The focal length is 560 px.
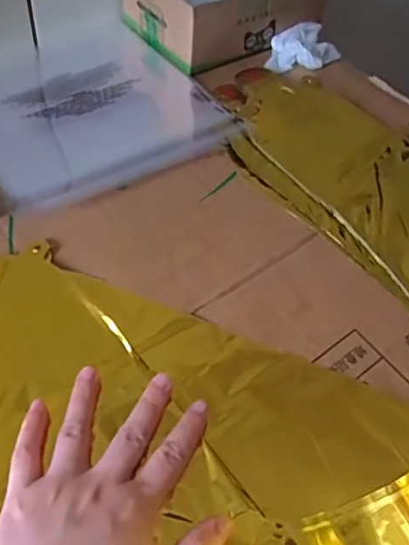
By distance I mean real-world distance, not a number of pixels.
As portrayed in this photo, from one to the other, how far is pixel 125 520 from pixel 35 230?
223mm

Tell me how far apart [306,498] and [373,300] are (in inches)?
5.98

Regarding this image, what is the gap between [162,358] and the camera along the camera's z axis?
0.37 metres

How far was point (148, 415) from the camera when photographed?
33.4 cm

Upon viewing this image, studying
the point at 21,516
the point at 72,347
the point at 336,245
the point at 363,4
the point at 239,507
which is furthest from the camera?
the point at 363,4

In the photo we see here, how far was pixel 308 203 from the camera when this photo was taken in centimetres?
45.8

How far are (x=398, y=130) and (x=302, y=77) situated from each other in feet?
0.37

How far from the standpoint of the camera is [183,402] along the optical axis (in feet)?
1.16

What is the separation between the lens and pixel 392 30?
128.2 cm

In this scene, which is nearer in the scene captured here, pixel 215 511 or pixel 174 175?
pixel 215 511

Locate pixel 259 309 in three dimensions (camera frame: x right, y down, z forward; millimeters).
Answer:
(39, 26, 402)

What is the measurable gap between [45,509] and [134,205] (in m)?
0.23

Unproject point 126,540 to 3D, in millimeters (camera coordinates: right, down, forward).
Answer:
(-38, 131, 283)

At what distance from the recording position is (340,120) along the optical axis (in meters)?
0.54

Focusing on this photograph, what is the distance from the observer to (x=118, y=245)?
0.42 meters

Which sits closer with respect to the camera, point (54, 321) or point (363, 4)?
point (54, 321)

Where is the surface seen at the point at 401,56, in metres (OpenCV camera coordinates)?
(0.468, -0.514, 1.321)

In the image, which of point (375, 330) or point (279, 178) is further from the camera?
point (279, 178)

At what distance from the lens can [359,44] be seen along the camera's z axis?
1.33 metres

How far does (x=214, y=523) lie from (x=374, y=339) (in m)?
0.17

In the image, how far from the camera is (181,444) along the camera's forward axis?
0.33 meters

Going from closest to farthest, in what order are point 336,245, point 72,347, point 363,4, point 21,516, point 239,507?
point 21,516, point 239,507, point 72,347, point 336,245, point 363,4
